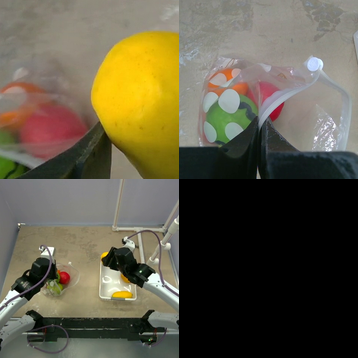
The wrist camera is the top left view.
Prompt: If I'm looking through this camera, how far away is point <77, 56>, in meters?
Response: 0.477 meters

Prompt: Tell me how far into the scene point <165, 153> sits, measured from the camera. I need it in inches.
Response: 4.5 inches

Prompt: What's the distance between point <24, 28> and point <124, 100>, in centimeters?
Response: 46.3 centimeters

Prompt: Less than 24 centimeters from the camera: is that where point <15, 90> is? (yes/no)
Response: no

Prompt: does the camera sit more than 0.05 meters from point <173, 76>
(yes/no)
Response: yes

